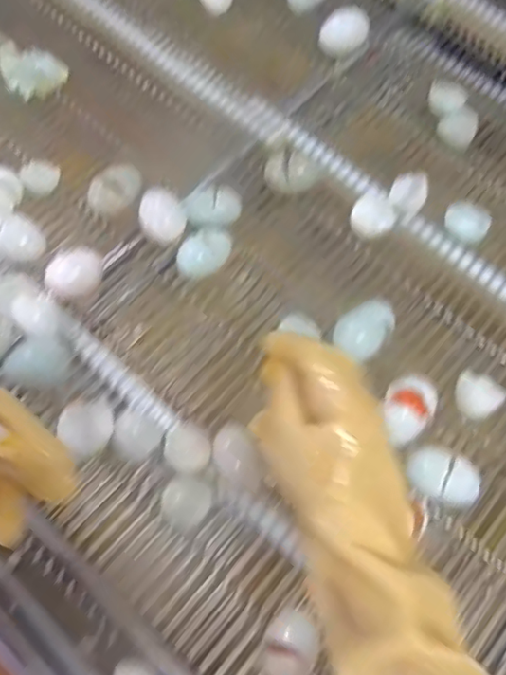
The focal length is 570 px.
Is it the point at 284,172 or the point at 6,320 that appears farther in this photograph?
the point at 284,172

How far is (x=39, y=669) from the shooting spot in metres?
0.381

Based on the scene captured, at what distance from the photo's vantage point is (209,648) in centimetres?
44.2

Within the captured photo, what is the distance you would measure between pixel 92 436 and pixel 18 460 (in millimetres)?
179

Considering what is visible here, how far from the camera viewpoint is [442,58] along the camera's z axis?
0.710m

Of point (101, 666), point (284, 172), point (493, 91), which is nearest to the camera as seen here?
point (101, 666)

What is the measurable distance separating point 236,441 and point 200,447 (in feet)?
0.113

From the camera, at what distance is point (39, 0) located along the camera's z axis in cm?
80.3

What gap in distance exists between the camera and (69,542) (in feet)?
1.525

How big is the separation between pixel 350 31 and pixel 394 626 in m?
0.636

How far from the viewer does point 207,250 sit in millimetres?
557

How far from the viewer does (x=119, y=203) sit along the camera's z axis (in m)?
0.581

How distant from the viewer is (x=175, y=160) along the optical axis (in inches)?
41.41

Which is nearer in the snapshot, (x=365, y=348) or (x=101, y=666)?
(x=101, y=666)

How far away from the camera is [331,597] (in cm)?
31.9

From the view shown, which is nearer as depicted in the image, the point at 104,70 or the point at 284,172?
the point at 284,172

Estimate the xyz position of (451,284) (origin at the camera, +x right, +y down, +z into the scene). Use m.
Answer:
(0.205, -0.054, 0.588)

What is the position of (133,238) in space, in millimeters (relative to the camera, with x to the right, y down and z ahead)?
(-126, -104, 595)

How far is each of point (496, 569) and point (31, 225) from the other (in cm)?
53.4

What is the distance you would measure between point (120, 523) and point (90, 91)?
74.2cm

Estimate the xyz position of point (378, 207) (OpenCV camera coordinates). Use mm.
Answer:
(132, -137, 600)

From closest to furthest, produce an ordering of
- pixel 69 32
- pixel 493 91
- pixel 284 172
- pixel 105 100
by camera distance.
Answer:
pixel 284 172, pixel 493 91, pixel 69 32, pixel 105 100

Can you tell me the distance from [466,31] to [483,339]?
42.6 centimetres
